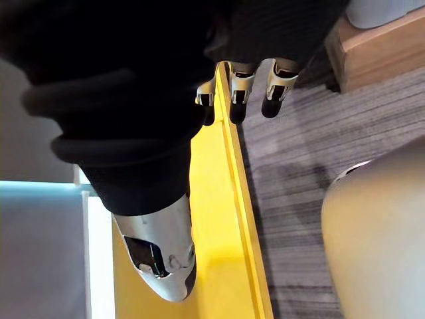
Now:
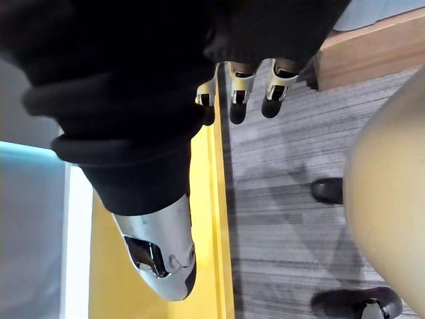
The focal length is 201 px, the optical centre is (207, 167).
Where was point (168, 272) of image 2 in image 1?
on the gripper
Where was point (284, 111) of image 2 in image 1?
[304, 119]
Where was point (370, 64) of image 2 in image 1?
[399, 59]
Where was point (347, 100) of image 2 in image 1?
[375, 99]
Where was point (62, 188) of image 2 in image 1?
[81, 221]
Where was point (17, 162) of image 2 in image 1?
[35, 200]
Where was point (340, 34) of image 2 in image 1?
[366, 32]
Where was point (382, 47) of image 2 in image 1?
[412, 40]
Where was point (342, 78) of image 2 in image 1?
[368, 77]
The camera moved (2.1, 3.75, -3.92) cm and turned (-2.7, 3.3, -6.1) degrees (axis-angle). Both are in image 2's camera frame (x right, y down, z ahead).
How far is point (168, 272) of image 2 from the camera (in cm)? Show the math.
Same point in image 1: it moves with the camera, so can't triangulate
Depth by eye: about 6.4 cm
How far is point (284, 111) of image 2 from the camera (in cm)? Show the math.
Same point in image 1: (304, 119)
Lens distortion: small
With the camera's turn undone = (304, 119) rotated by (2.7, -3.3, 6.1) degrees = (296, 120)
Disparity in x = 296 - 284 = 12 px
Pixels from centre = 296 - 207 = 89 px
Depth = (focal length * move right - pixels from centre * move ahead) / disparity = (201 * 2.1 - 89 * (-3.92)) / 12 = (422.1 - (-348.88)) / 12 = 770.98 / 12 = 64.2 cm
